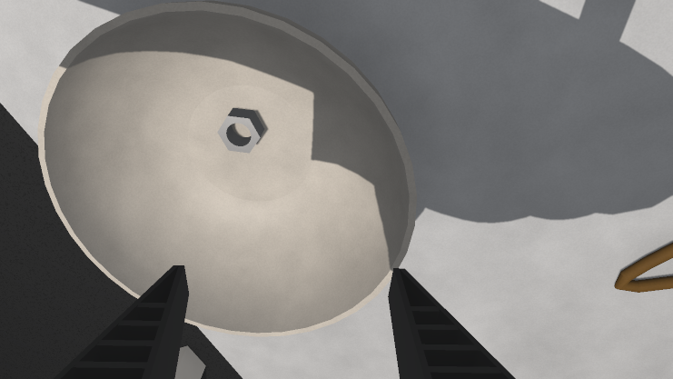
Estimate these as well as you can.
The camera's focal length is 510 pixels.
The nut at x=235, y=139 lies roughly 125 millimeters from the fingertips.
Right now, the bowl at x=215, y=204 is 146 millimeters from the gripper tips.
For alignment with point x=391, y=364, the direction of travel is right.
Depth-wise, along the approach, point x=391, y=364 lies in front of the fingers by 101 millimeters.
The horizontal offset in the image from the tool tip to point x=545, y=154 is 123 millimeters to the right.
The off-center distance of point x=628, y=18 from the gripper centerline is 137 millimeters to the right.
